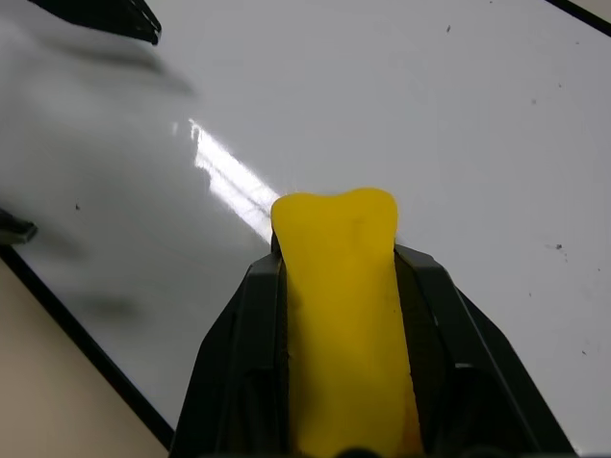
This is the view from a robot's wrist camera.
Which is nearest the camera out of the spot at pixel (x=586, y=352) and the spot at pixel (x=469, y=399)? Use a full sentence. For the spot at pixel (x=586, y=352) versus the spot at pixel (x=469, y=399), closer to the camera is the spot at pixel (x=469, y=399).
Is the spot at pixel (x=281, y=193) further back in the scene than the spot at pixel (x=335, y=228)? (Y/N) Y
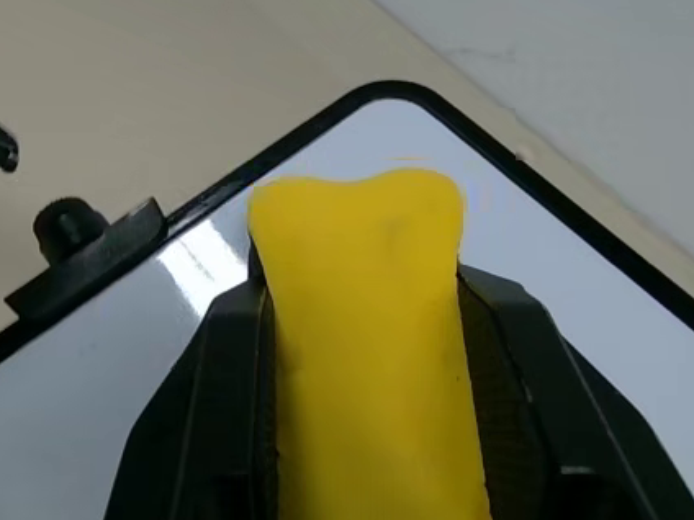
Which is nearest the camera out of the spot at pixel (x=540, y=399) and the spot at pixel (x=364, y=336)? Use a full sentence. For the spot at pixel (x=540, y=399) versus the spot at pixel (x=364, y=336), closer to the camera is the spot at pixel (x=540, y=399).
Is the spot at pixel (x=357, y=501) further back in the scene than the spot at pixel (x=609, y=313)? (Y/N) N
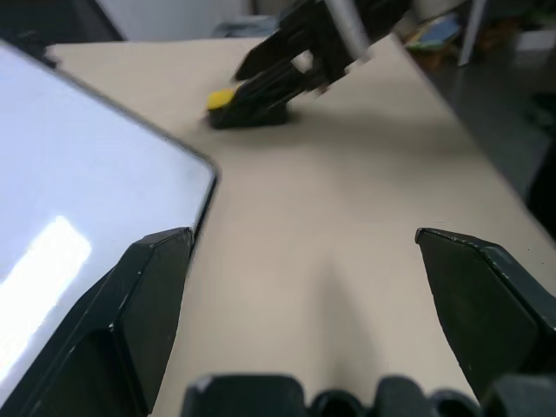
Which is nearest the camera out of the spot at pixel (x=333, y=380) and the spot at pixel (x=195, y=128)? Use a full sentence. For the spot at pixel (x=333, y=380) versus the spot at pixel (x=195, y=128), closer to the camera is the spot at pixel (x=333, y=380).
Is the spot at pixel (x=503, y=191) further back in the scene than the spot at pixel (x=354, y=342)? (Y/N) Y
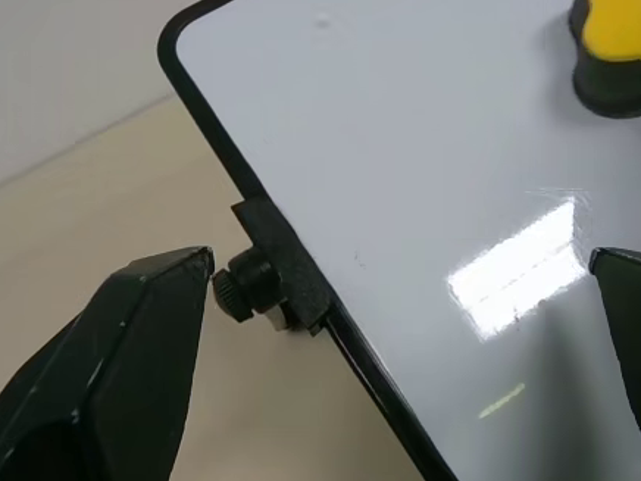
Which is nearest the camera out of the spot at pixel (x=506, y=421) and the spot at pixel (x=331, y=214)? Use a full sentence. For the spot at pixel (x=506, y=421) versus the spot at pixel (x=331, y=214), closer to the camera is the spot at pixel (x=506, y=421).
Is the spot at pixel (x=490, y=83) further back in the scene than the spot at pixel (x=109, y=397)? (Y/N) Y
